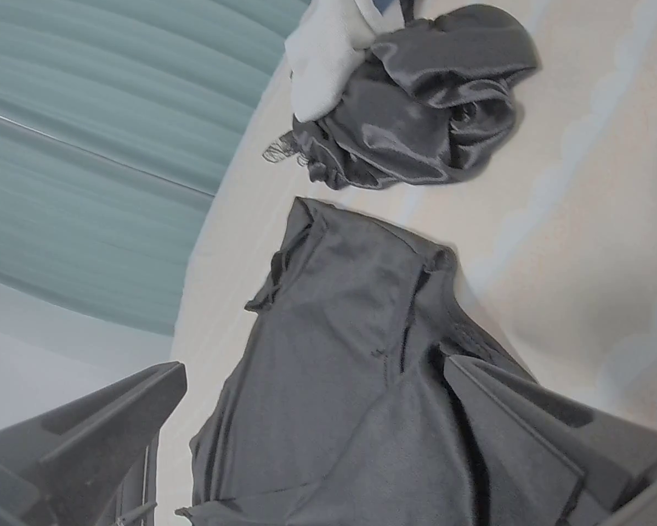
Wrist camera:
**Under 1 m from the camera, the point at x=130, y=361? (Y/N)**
N

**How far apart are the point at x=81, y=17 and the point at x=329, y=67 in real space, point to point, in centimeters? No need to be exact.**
roughly 165 cm

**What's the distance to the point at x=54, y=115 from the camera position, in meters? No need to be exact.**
roughly 1.02 m

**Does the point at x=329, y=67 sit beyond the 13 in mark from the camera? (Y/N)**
N

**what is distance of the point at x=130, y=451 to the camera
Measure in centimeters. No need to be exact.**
roughly 6 cm

